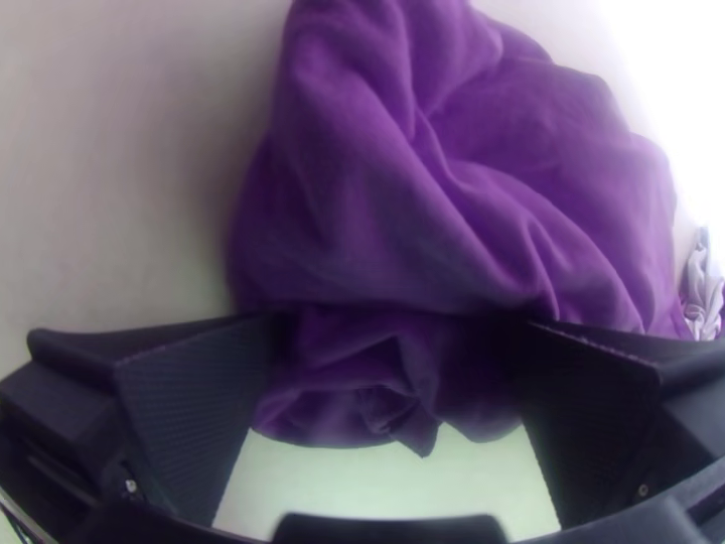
Between point (316, 183) and point (449, 139), the nearer to the camera turns out to be point (316, 183).
Point (449, 139) and point (536, 492) are 29.7 cm apart.
When point (242, 90) and point (537, 273) are compared by camera distance, the farther is point (242, 90).
From the look of it, point (174, 260) is 10.3 cm from the camera.
Point (183, 92) sits 9.1 cm from the camera.
